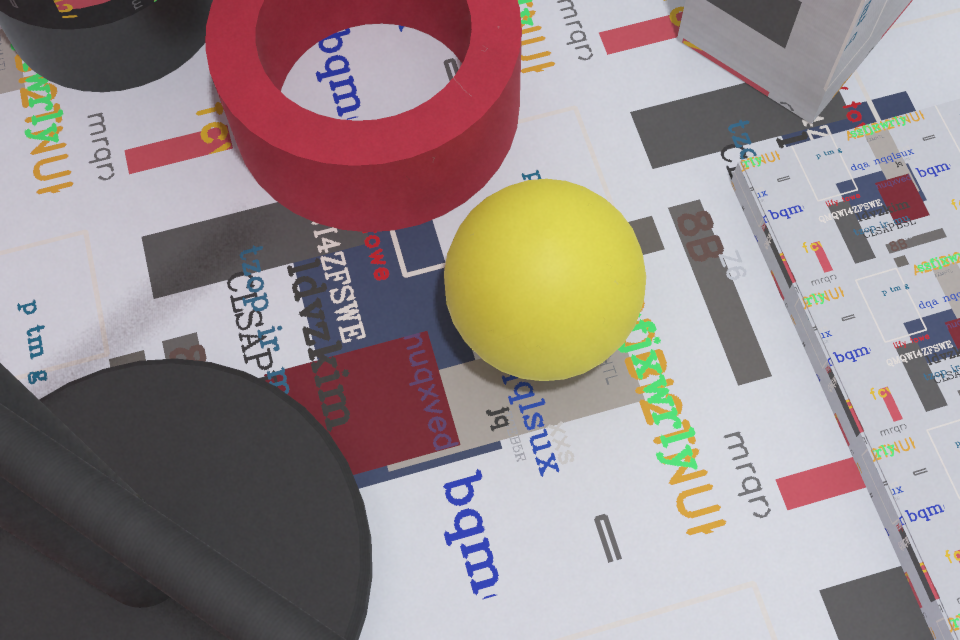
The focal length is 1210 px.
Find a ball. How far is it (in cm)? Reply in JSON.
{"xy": [544, 279], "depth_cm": 36.9}
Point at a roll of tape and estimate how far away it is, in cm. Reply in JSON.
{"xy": [377, 155], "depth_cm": 40.5}
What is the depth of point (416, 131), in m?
0.409
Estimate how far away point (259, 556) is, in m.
0.387
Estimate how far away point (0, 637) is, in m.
0.378
